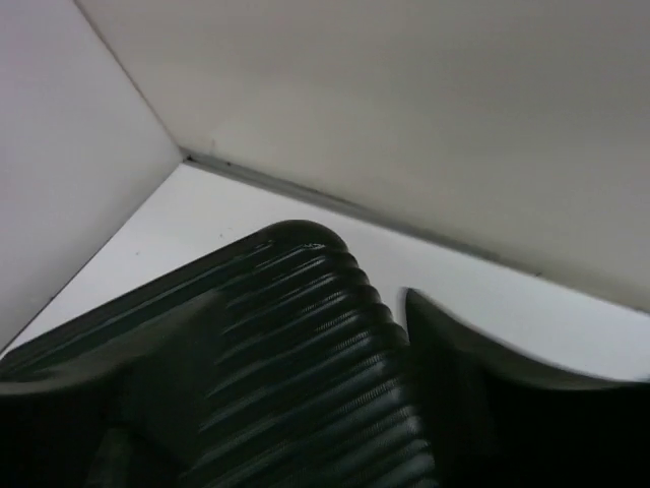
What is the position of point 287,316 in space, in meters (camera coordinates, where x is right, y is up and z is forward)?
(-0.031, -0.056, 0.323)

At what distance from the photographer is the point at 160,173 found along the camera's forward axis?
2.544ft

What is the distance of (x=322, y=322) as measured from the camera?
1.026 ft

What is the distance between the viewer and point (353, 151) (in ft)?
1.775

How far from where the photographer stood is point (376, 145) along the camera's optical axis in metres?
0.509

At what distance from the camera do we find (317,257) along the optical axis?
349 mm

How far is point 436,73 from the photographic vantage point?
384 millimetres

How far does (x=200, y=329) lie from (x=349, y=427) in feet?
0.608

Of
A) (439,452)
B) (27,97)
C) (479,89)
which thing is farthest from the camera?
(27,97)

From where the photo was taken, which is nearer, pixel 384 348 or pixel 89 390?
pixel 89 390

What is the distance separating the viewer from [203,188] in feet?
2.340

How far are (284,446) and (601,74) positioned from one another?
364 millimetres

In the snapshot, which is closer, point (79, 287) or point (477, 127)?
point (477, 127)

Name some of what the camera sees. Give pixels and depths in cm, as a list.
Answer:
- back wall (406, 102): 43.1 cm

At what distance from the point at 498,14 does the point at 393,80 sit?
122 millimetres

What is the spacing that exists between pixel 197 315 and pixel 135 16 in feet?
1.994

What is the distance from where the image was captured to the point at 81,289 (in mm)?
645

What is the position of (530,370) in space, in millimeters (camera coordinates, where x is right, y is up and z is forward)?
(38, -23, 74)
